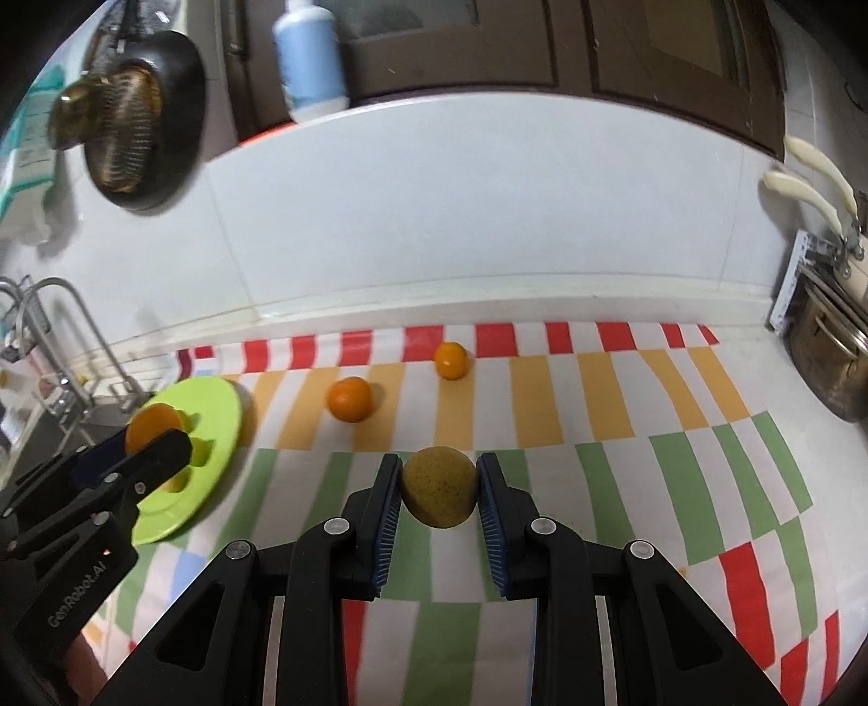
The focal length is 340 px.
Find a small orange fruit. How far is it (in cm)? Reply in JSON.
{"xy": [351, 398], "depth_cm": 27.1}
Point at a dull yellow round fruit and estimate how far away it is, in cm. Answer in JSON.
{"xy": [438, 481], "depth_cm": 10.7}
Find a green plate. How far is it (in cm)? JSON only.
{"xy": [209, 401], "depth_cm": 31.2}
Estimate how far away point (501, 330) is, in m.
0.343
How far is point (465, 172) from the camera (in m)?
0.261
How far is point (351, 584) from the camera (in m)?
0.066
